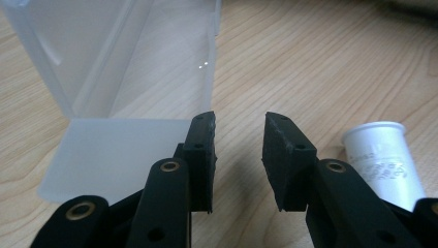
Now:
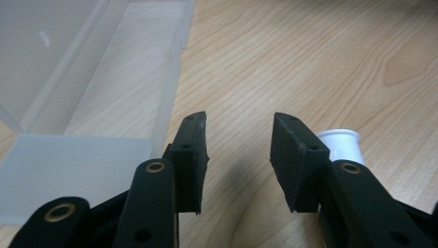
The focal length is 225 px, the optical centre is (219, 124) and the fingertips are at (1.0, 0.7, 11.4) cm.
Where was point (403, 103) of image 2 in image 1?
out of view
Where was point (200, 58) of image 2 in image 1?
[228, 49]
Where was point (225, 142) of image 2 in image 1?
[256, 134]
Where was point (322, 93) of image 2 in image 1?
[358, 84]
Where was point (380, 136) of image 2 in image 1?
[425, 131]
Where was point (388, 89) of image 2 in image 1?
[433, 80]
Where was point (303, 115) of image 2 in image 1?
[337, 107]
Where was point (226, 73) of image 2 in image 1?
[255, 65]
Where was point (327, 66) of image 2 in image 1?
[363, 56]
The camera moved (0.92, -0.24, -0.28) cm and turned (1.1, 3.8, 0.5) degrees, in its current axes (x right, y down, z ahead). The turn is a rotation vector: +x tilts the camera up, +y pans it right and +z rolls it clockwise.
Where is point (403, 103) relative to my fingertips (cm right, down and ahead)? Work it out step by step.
Match in image 1: out of view, so can't triangulate
Estimated depth ≈ 14.4 cm
Right of the camera = (x - centre x) · depth / focal length = (403 - 219) · 14.4 / 225 = 11.8 cm
Down from the camera = (y - centre y) · depth / focal length = (103 - 124) · 14.4 / 225 = -1.3 cm
Offset = (right, down, depth) - fingertips = (11.8, -1.3, 14.4) - (1.0, 0.7, 11.4) = (10.8, -2.0, 3.0) cm
Is that point where the fingertips would close? no
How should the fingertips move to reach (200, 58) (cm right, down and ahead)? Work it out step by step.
Match in image 1: (228, 49)
Lens distortion: small
Corrected for the turn = (228, 49) rotated by (-1.1, -3.8, -0.5) degrees = (212, 54)
Shift in x = 212 - 200 = 12 px
Pixels from centre = 212 - 219 = -7 px
Depth = (focal length · move right - pixels from centre · move ahead) / shift = (225 · 0.92 - (-7) · (-0.28)) / 12 = (207 - 1.96) / 12 = 205.04 / 12 = 17.1 cm
Right of the camera = (x - centre x) · depth / focal length = (200 - 219) · 17.1 / 225 = -1.4 cm
Down from the camera = (y - centre y) · depth / focal length = (58 - 124) · 17.1 / 225 = -5.0 cm
Offset = (right, down, depth) - fingertips = (-1.4, -5.0, 17.1) - (1.0, 0.7, 11.4) = (-2.4, -5.7, 5.7) cm
Is that point where the fingertips would close? no
